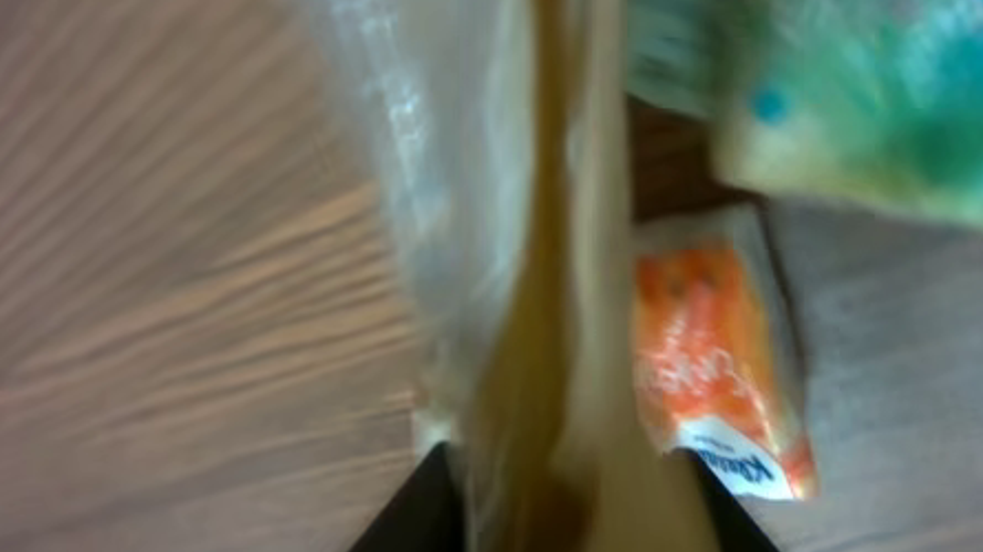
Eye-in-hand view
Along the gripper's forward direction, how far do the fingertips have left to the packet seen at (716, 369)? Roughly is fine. About 7 centimetres
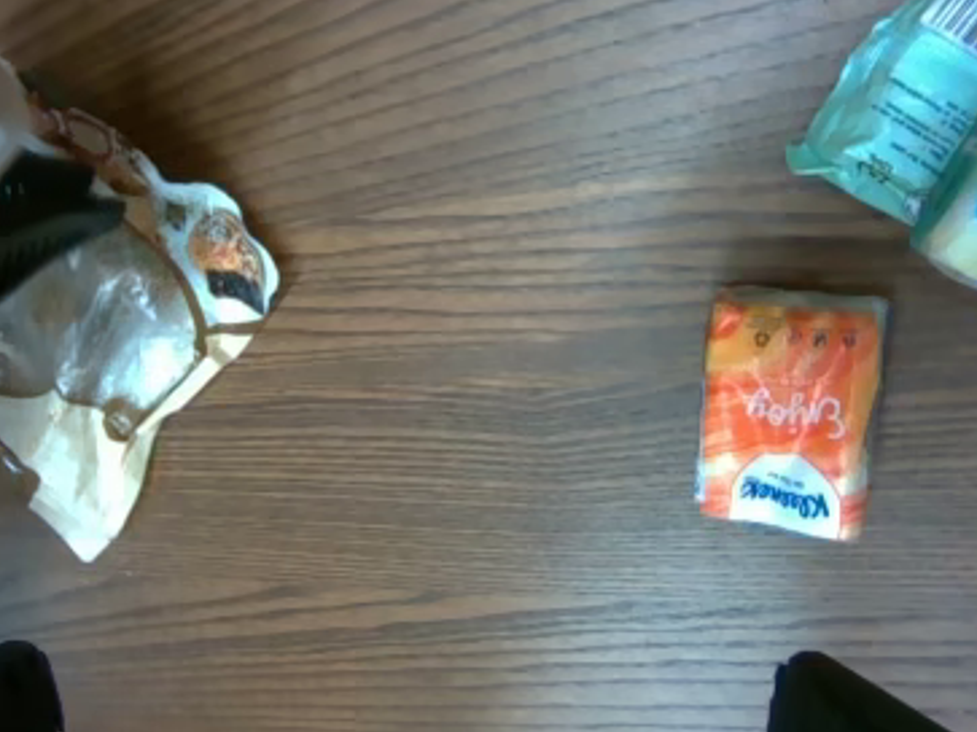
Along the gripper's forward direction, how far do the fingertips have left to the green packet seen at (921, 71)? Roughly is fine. About 17 centimetres
